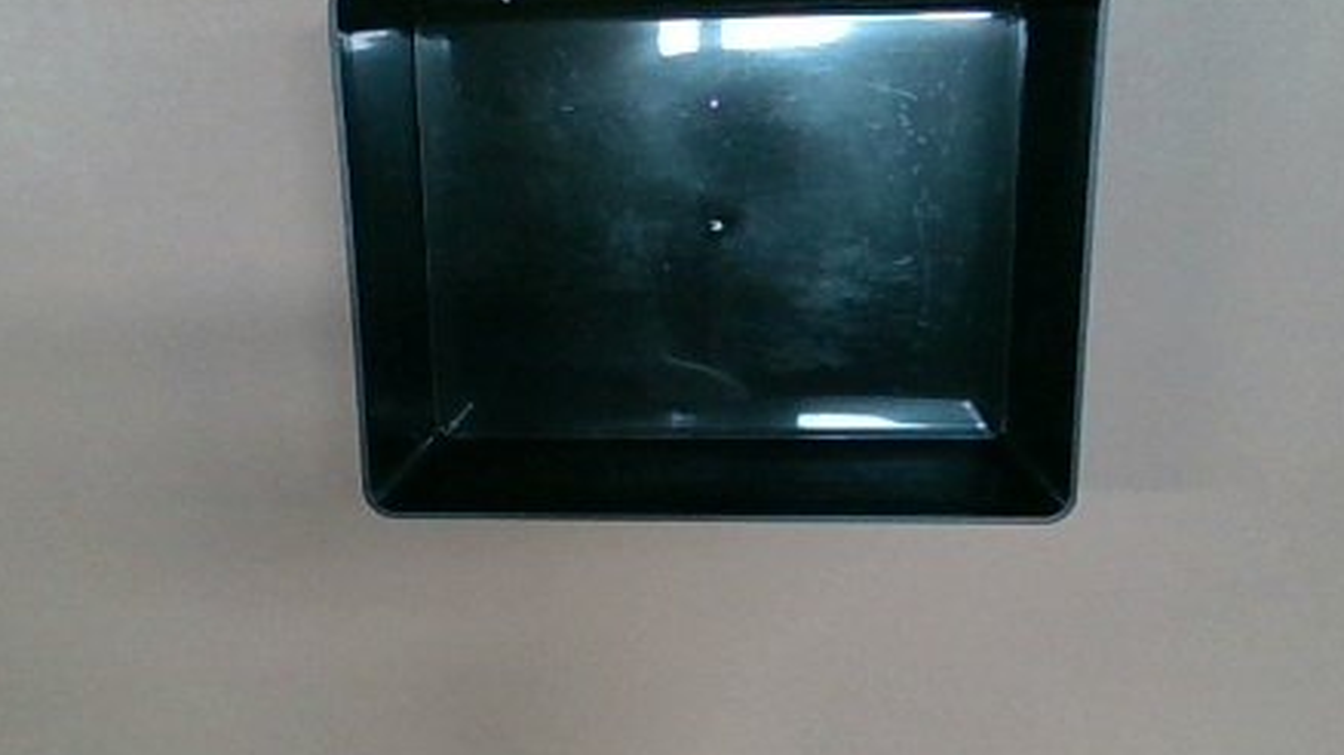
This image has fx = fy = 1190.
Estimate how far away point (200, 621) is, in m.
0.687
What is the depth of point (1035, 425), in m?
0.575
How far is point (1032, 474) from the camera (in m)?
0.559
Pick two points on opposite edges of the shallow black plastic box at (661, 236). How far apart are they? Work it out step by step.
Physical size: about 33.0 cm
Edges: (351, 236), (1087, 236)
Apparent size = 1087 - 351 = 736 px
